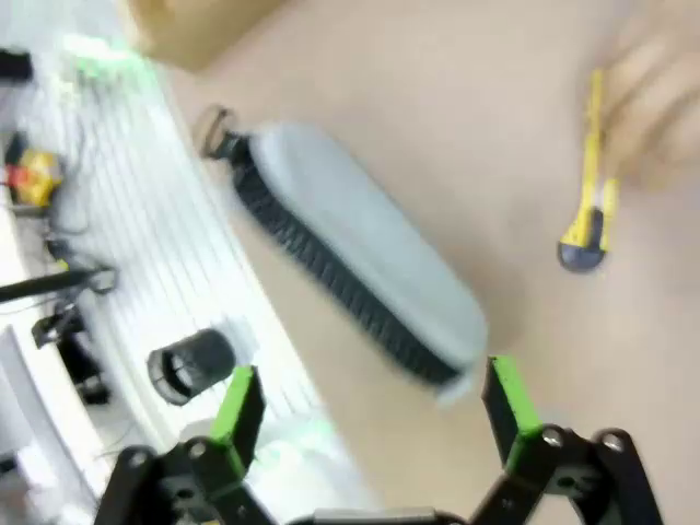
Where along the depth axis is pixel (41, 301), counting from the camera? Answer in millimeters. 596 millimeters
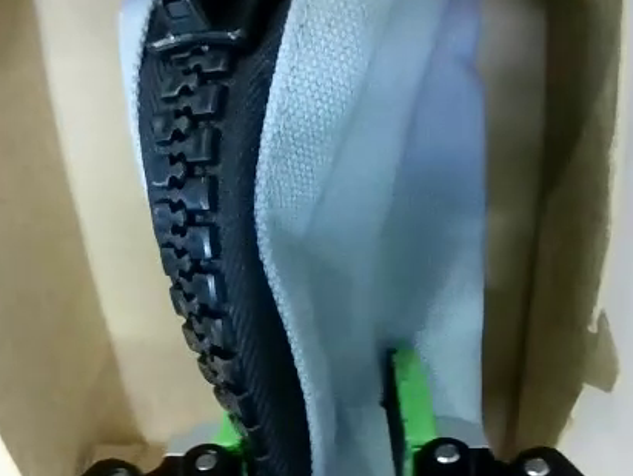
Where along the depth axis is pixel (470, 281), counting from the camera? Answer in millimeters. 139 millimeters
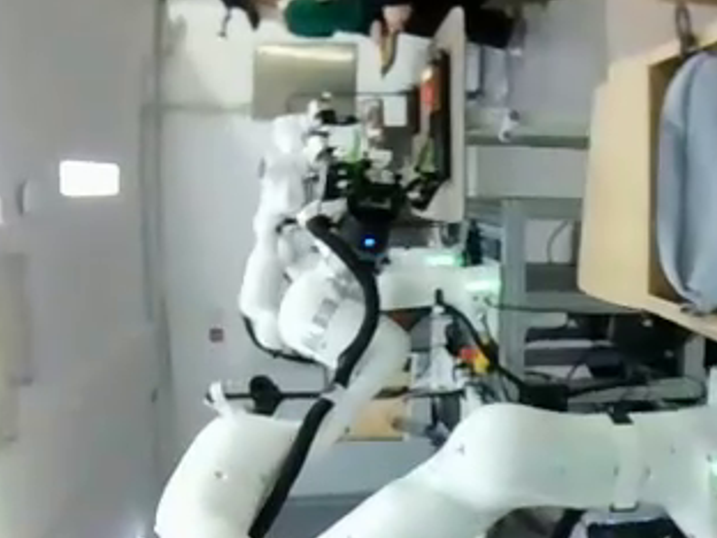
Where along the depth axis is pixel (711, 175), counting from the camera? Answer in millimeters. 610 millimeters
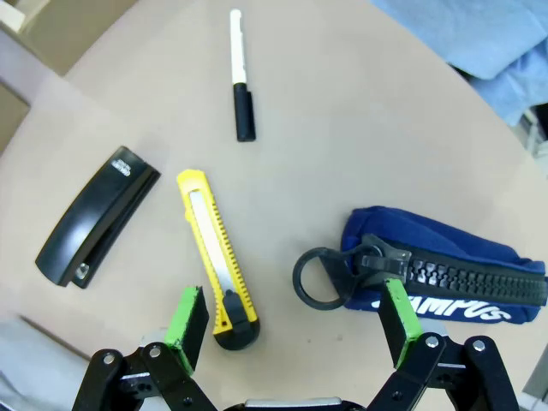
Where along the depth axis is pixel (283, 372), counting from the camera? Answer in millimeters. 237 millimeters
